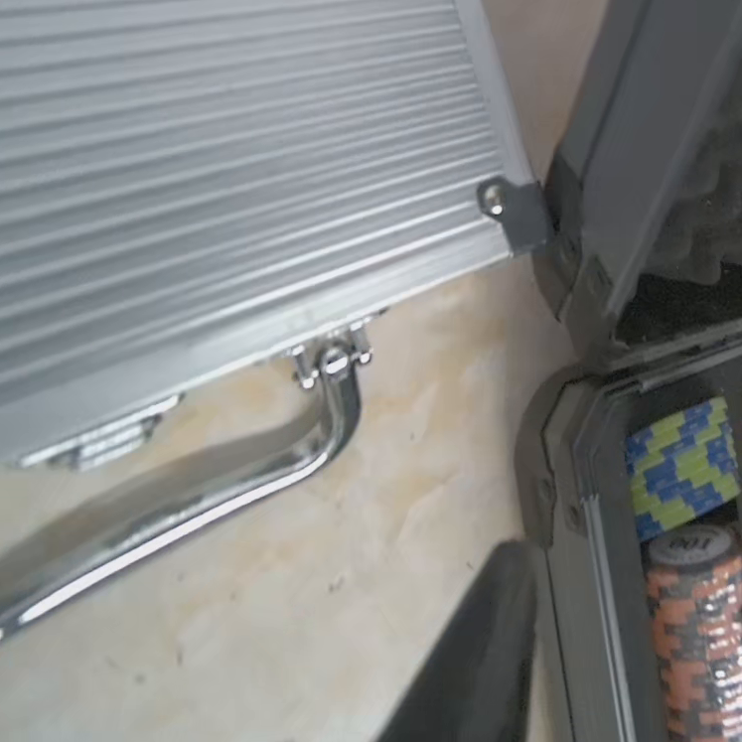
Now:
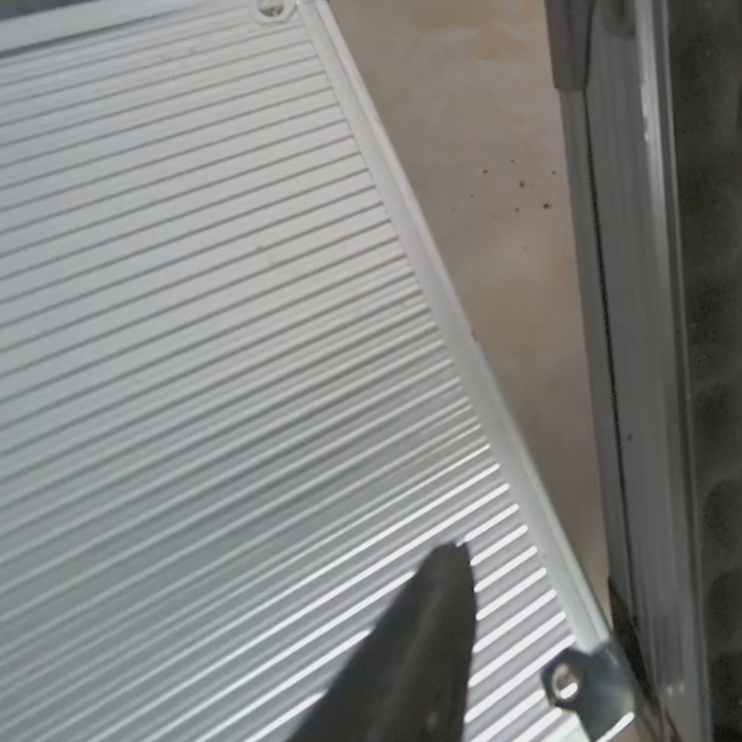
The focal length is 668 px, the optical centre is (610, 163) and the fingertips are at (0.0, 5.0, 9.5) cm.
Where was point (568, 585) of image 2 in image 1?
[507, 135]
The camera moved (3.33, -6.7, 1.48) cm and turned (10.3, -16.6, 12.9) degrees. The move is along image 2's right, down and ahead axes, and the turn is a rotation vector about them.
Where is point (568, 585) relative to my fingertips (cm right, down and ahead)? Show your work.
Same point in image 1: (507, 135)
Lens distortion: small, but non-square pixels can throw off triangulation
Depth by eye ~ 15.4 cm
Right of the camera ~ -1.0 cm
Down from the camera ~ 9.1 cm
Offset = (right, down, depth) - fingertips = (-1.0, 9.1, 15.4) - (0.0, 5.0, 9.5) = (-1.0, 4.1, 5.9) cm
Between the fingers? no
